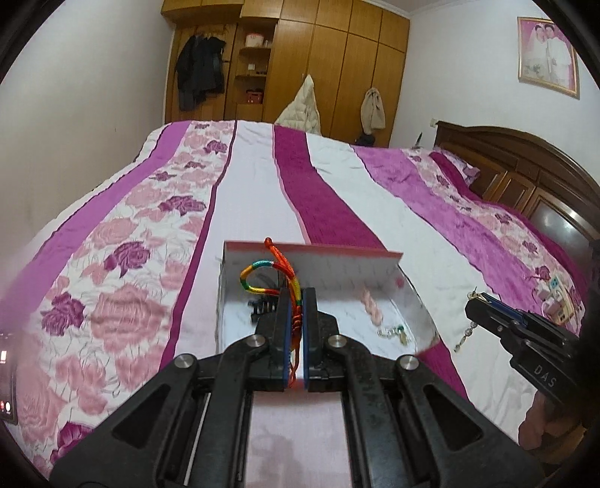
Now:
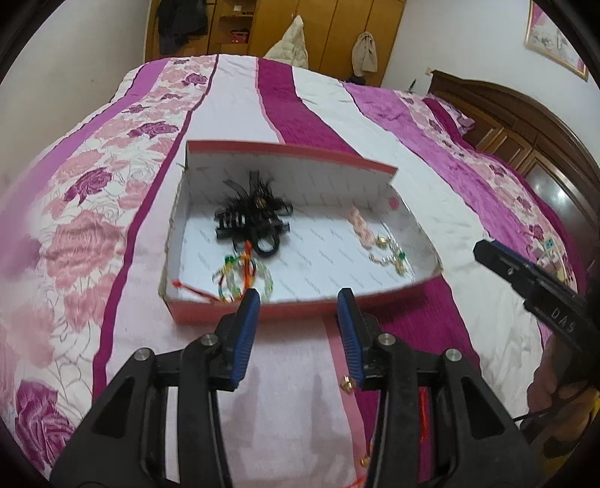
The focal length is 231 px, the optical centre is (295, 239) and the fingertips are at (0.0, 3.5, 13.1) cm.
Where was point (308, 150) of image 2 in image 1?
[326, 248]
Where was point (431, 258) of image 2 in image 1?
[430, 330]
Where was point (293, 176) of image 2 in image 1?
[314, 265]
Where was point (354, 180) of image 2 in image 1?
[365, 265]
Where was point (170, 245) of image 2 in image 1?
[218, 332]
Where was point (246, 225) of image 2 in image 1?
[277, 313]
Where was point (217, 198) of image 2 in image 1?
[249, 286]
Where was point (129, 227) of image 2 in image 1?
[173, 307]
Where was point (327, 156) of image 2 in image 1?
[343, 251]
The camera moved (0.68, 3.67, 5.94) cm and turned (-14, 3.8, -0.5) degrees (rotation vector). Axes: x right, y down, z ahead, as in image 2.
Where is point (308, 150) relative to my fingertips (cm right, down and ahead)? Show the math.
Match in image 1: (326, 248)
Lens distortion: too large to triangulate
Depth: about 25.0 cm
Right of the camera: about 1.4 cm
Down from the camera: about -10.1 cm
Offset = (right, down, depth) - fingertips = (1.4, -10.1, 25.0) - (0.0, 3.5, 13.1) = (1.4, -13.6, 11.9) cm
Between the fingers? no
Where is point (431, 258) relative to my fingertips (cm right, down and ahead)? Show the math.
Match in image 1: (430, 330)
Lens distortion: too large to triangulate
Depth: about 24.1 cm
Right of the camera: about 16.1 cm
Down from the camera: about 2.4 cm
Offset = (right, down, depth) - fingertips = (16.1, 2.4, 24.1) - (0.0, 3.5, 13.1) = (16.1, -1.1, 11.0) cm
Between the fingers? no
